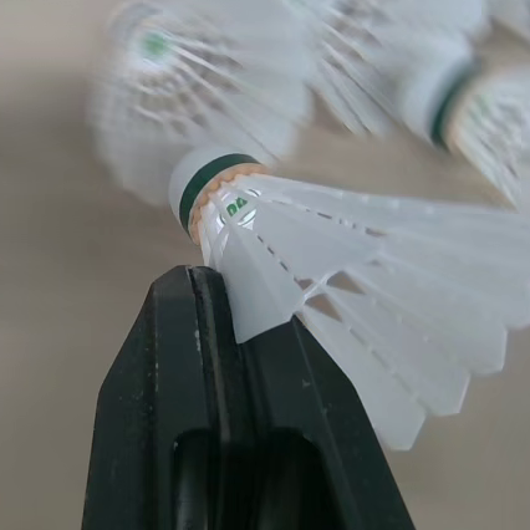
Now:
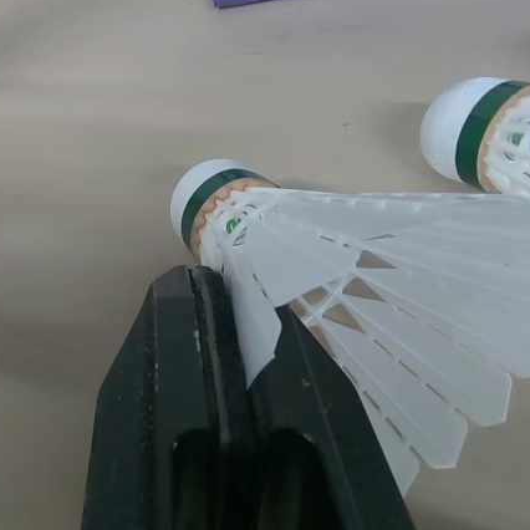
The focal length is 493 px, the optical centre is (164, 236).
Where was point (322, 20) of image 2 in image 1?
out of view
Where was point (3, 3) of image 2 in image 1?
out of view
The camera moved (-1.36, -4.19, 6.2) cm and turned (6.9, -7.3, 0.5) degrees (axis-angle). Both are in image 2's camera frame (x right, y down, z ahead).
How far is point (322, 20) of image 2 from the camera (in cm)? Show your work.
In image 1: out of view, so can't triangulate
Estimated depth ≈ 19.6 cm
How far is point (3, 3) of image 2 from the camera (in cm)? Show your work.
In image 1: out of view, so can't triangulate
Estimated depth ≈ 29.2 cm
